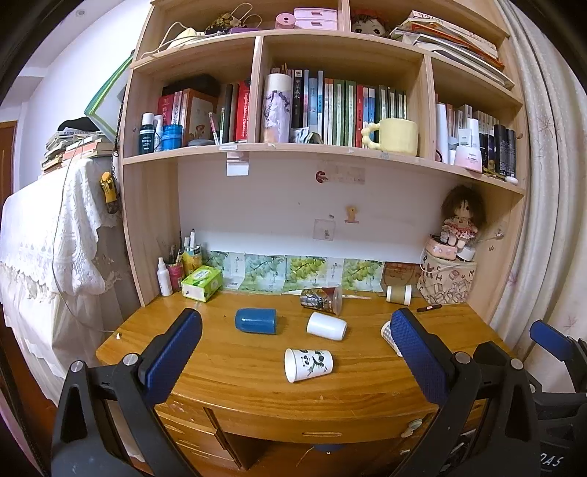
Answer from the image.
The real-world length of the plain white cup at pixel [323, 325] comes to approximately 92mm.
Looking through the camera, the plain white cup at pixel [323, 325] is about 512mm away.
